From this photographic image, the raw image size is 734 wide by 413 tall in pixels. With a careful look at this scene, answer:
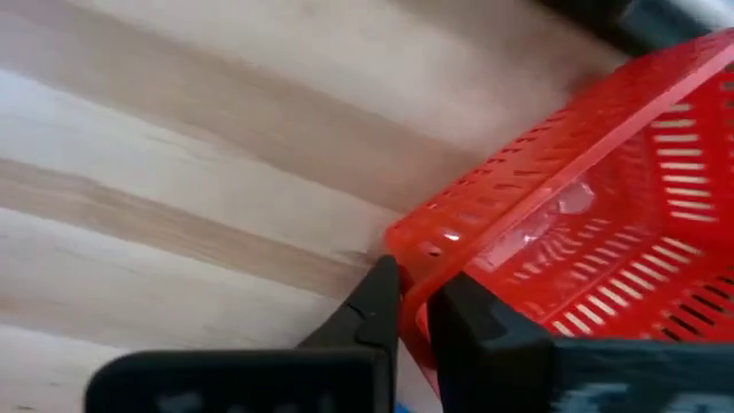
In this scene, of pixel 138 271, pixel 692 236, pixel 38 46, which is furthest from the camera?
pixel 692 236

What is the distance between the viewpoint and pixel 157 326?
146 millimetres

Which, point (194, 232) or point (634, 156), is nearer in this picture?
point (194, 232)

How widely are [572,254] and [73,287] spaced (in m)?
0.20

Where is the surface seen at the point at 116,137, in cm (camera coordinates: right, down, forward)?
(-9.0, -2.4, 12.8)

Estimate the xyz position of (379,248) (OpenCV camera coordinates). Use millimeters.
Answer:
(2, 18, 161)

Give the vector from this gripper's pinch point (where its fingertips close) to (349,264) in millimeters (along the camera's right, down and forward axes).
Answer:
(-22, 6, 50)

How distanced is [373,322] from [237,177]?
96 millimetres

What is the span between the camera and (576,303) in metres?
0.16

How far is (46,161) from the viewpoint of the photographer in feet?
0.41

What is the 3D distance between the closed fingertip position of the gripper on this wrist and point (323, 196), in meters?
0.06

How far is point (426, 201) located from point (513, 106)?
0.06 meters

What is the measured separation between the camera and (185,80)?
0.13 m

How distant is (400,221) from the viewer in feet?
0.50

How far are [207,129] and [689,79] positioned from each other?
0.485 feet

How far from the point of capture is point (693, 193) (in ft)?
0.51

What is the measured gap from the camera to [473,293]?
0.08 metres

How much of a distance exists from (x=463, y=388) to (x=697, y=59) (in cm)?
11.2

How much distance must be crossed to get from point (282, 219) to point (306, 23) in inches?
2.90

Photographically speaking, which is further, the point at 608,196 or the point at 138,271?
the point at 608,196

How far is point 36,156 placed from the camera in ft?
0.41

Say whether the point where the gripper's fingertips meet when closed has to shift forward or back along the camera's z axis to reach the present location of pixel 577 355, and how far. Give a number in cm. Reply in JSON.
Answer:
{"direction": "back", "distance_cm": 7.3}

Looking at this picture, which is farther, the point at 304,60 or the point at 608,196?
the point at 608,196

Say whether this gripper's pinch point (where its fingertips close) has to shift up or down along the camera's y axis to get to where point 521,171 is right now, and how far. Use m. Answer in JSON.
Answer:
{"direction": "up", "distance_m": 0.029}

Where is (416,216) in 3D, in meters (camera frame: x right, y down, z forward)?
(0.016, 0.004, 0.145)

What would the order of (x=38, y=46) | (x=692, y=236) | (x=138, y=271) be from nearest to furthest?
(x=38, y=46) → (x=138, y=271) → (x=692, y=236)

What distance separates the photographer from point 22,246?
5.10 inches
